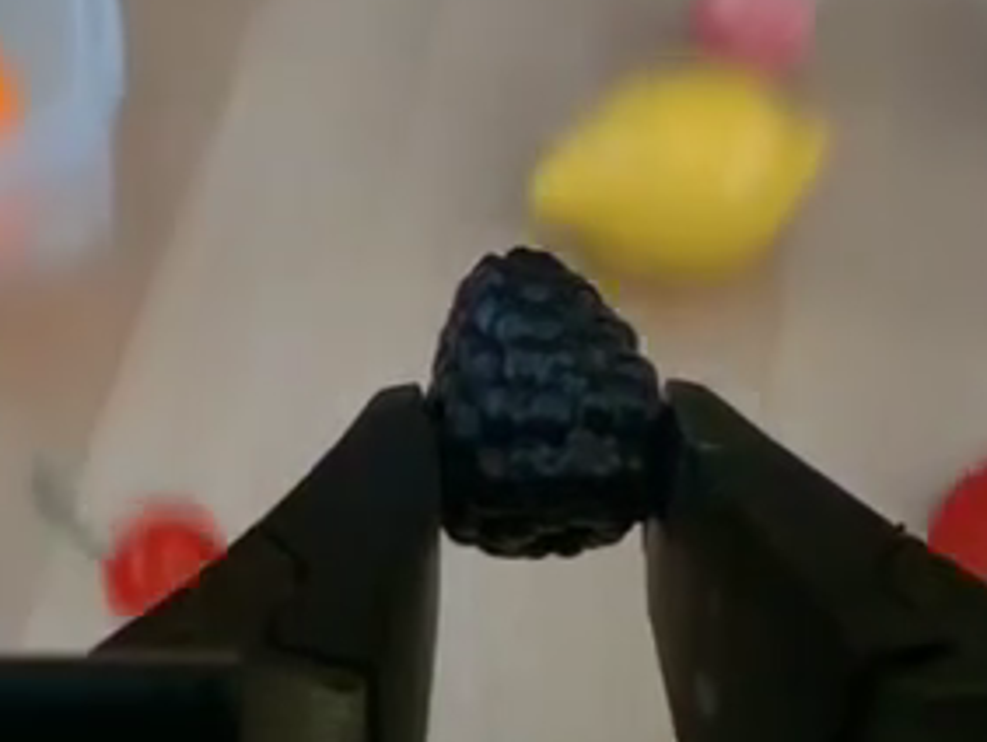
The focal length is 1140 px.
how wide would u say the small dark bumpy berry is
Report lengths in mm. Format: JSON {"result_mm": 20}
From end to end, how long is the small dark bumpy berry in mm? Format: JSON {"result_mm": 28}
Depth of the small dark bumpy berry from the viewer in mm? Format: JSON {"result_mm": 98}
